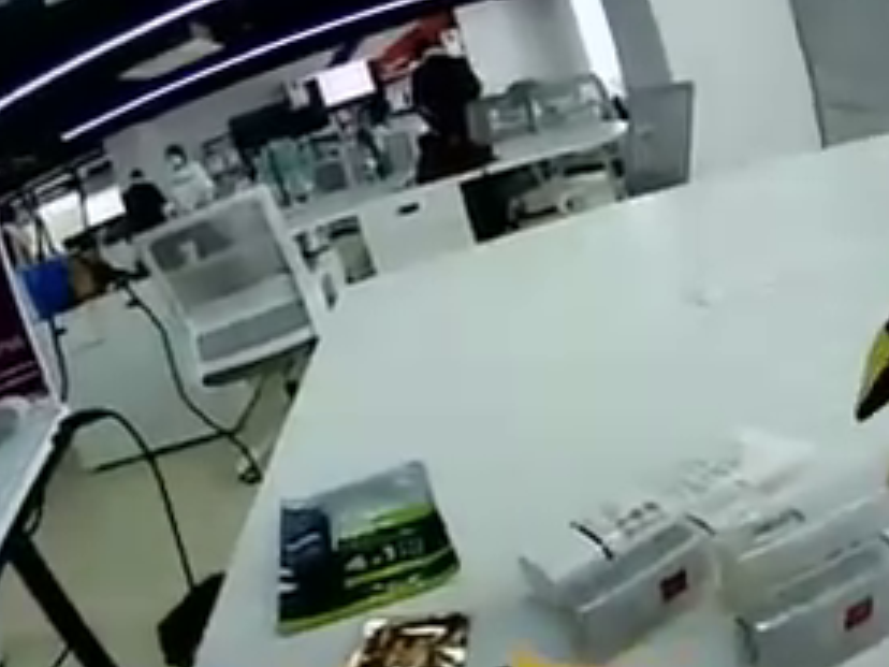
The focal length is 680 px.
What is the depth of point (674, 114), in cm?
206.4
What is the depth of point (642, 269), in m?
0.807
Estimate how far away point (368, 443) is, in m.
0.596
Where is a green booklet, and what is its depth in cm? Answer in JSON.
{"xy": [362, 546], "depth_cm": 44.4}
